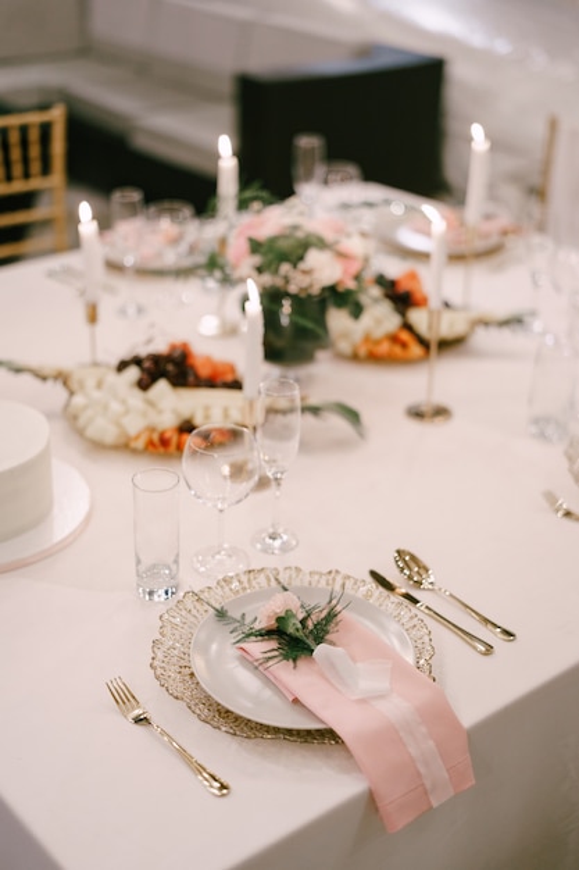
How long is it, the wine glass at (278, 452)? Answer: around 22cm
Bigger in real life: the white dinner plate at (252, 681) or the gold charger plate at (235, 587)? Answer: the gold charger plate
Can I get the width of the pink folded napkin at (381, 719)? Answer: around 11cm
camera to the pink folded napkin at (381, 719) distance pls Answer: around 178cm
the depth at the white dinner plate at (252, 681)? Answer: around 185cm
